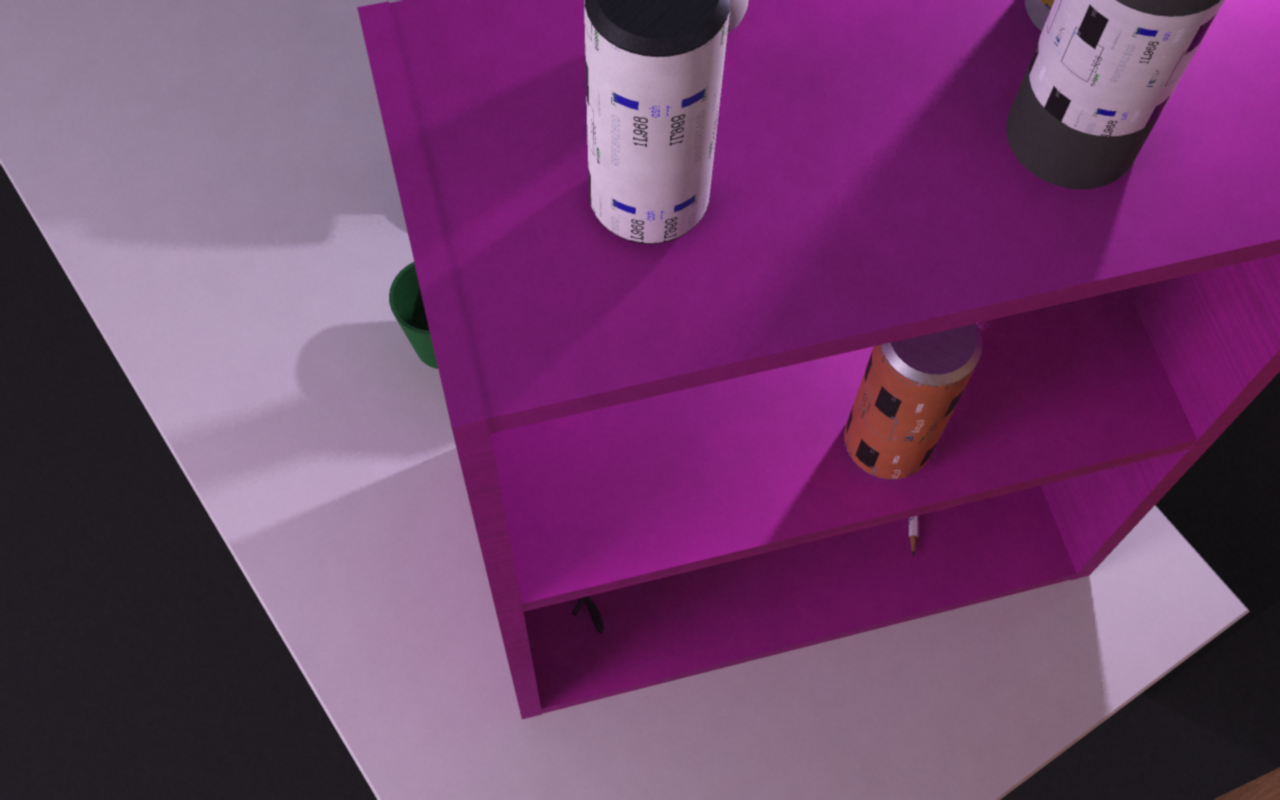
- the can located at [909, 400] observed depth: 29.7 inches
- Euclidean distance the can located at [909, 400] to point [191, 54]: 33.1 inches
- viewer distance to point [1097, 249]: 24.8 inches
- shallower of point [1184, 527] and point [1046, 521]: point [1046, 521]
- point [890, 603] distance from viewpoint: 42.5 inches
